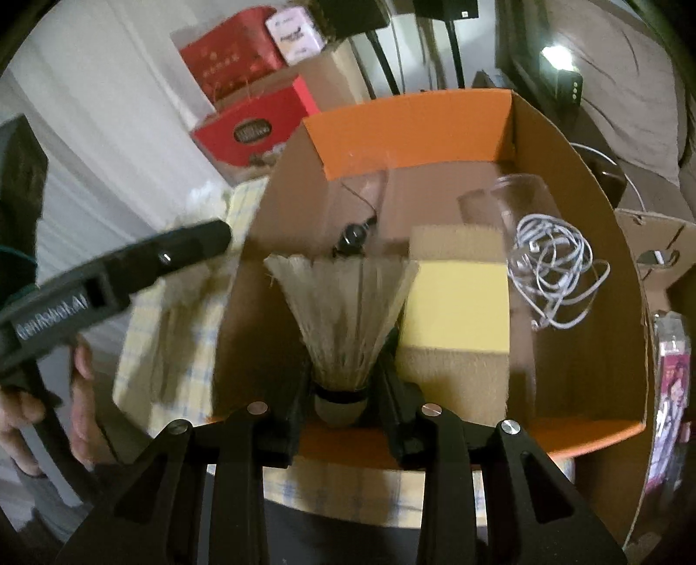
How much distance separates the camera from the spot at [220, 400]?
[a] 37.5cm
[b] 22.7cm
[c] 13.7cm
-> [c]
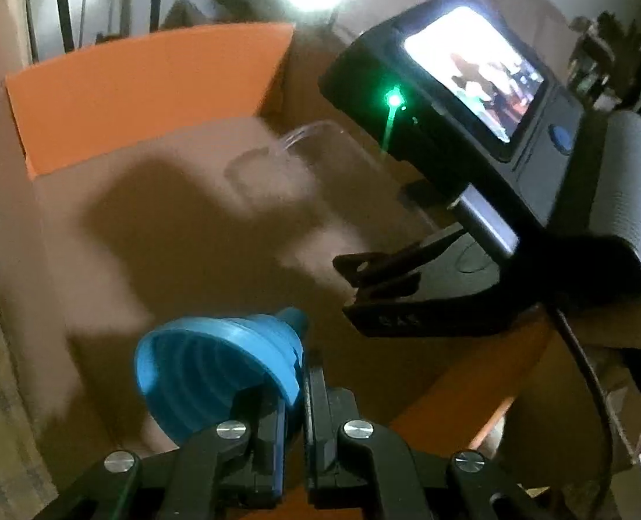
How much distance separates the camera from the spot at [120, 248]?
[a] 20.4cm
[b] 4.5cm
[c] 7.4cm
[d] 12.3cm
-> [a]
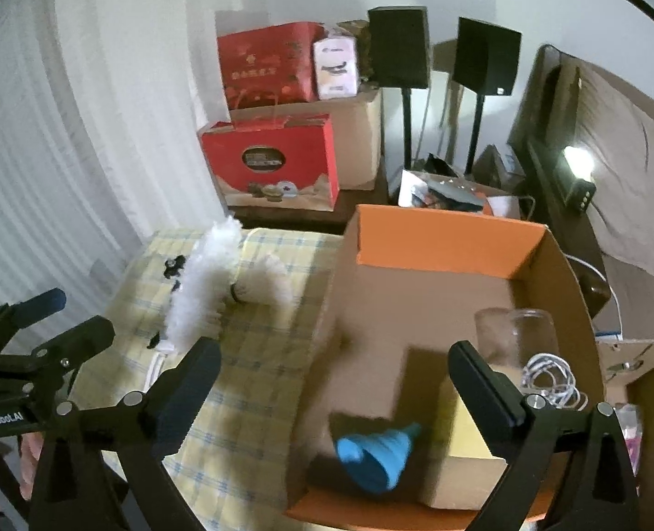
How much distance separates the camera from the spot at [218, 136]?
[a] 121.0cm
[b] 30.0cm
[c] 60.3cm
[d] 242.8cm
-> [c]
